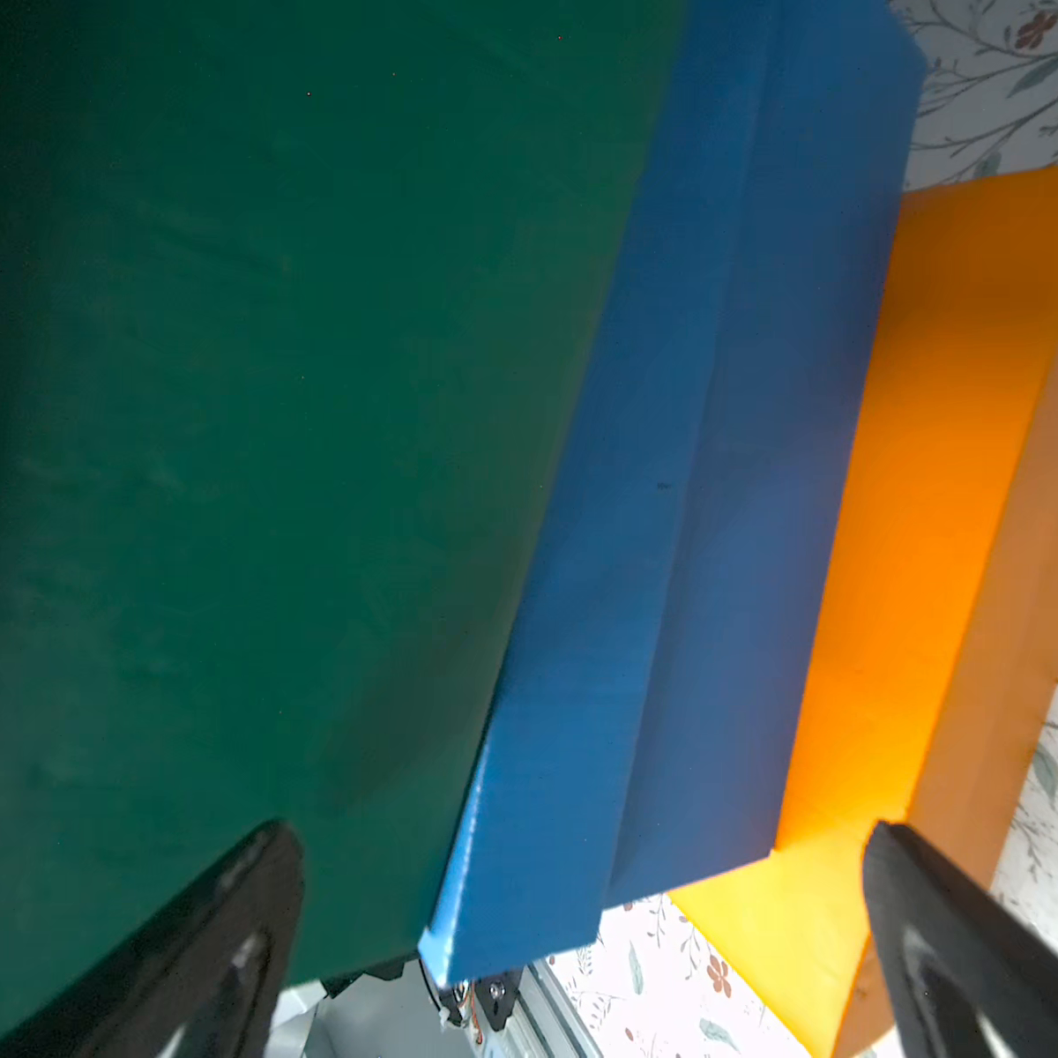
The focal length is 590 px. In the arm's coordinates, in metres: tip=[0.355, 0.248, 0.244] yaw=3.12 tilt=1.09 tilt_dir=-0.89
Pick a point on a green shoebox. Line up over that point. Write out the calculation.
Green shoebox: pixel (180, 411)
Going straight down, the gripper lands at: (923, 795)
Gap right in the image ≈ -0.009 m
Gap up in the image ≈ 0.057 m
Image right, in the arm's axes = (cos(yaw), sin(yaw)) = (cos(3.12), sin(3.12)) = (-1.000, 0.022)
Image up, in the arm's axes = (-sin(yaw), cos(yaw)) = (-0.022, -1.000)
Move = gap right × image right + gap up × image up = -0.009 × (-1.000, 0.022) + 0.057 × (-0.022, -1.000) = (0.008, -0.057) m
Goal = tip + move = (0.355, 0.248) + (0.008, -0.057) = (0.363, 0.191) m
Distance to move = √(0.008² + (-0.057)²) = 0.058 m
Lined up already (within 0.02 m)? 0.058 ≥ 0.02, so no
